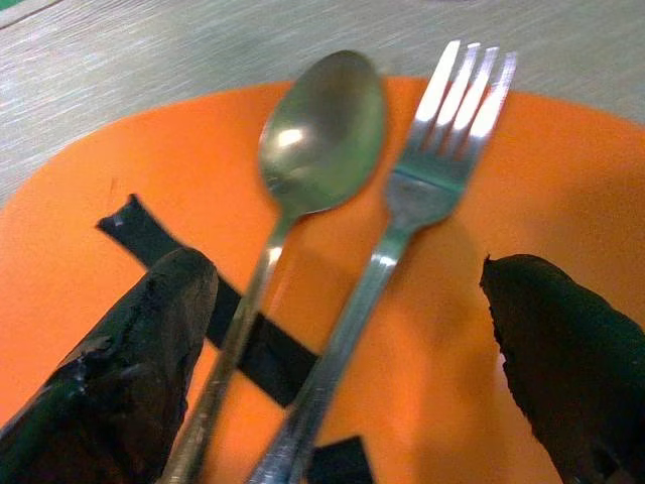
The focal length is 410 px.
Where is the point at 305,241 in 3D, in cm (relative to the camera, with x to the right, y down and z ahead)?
(-0.6, 0.1, 13.4)

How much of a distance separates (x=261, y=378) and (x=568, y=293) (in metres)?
0.08

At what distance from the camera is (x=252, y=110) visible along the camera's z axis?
15.6 centimetres

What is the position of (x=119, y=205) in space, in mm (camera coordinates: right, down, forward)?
(-74, -12, 148)

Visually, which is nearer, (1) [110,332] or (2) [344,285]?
(1) [110,332]

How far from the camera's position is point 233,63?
0.18 meters

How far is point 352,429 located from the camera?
11.0 cm

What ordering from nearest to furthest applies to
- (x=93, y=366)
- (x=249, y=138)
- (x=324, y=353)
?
(x=93, y=366)
(x=324, y=353)
(x=249, y=138)

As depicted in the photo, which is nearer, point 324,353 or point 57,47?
point 324,353

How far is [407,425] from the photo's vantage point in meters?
0.11

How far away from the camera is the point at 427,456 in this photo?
0.341ft

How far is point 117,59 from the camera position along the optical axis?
0.19 metres

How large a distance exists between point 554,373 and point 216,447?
8.9 cm

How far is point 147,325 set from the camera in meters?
0.07

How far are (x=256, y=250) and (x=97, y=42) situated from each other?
0.14m

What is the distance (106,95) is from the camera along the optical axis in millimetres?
180

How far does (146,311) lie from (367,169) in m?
0.09

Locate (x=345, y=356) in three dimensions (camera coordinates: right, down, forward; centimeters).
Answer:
(0.6, 3.4, 11.5)

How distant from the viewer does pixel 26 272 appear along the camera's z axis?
0.14 meters

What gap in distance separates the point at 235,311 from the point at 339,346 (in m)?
0.04

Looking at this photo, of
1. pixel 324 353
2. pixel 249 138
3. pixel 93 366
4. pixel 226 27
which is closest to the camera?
pixel 93 366

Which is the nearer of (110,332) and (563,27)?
(110,332)
